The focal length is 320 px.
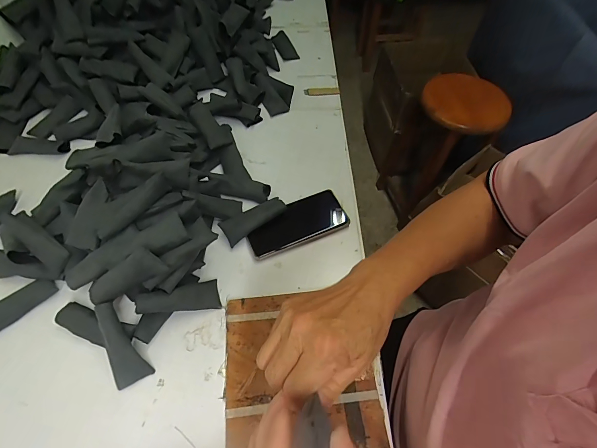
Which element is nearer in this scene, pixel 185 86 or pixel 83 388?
pixel 83 388

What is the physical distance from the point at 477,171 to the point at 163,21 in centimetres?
101.0

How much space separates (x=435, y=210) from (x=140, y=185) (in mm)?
358

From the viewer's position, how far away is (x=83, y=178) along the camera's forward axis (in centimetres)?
45.9

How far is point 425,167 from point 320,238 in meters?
0.908

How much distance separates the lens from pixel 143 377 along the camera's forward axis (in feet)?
1.292

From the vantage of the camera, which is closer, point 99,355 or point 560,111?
point 99,355

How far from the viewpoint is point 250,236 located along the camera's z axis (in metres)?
0.493

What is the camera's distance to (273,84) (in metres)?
0.675

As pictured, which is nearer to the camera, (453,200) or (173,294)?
(453,200)

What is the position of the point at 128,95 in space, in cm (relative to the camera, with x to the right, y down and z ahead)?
(-32.1, -24.3, 60.4)

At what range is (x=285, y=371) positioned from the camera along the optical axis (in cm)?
21.8

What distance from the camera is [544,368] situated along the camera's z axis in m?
0.207

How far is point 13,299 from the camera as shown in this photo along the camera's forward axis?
1.429 feet

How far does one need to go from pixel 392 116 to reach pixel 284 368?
1203 mm

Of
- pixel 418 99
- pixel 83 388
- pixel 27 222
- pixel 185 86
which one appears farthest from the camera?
pixel 418 99

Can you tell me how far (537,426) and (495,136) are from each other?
3.446 ft

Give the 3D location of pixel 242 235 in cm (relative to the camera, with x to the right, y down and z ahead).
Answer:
(-8.6, 1.7, 48.9)

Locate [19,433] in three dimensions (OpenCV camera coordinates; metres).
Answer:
(-0.321, 0.241, 0.368)

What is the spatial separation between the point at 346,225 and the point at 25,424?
0.476 meters

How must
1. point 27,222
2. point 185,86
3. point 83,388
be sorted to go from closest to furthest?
point 83,388 < point 27,222 < point 185,86

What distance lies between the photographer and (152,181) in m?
0.409

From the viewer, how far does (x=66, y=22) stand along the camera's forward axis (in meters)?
0.616
